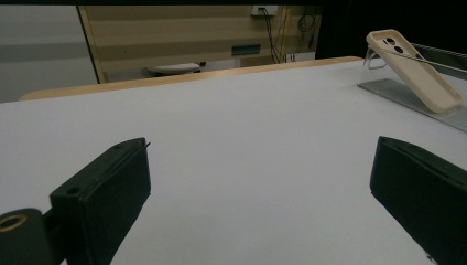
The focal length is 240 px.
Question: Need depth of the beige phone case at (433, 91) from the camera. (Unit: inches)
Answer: 14.2 inches.

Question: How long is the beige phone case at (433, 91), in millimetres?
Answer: 172 millimetres.

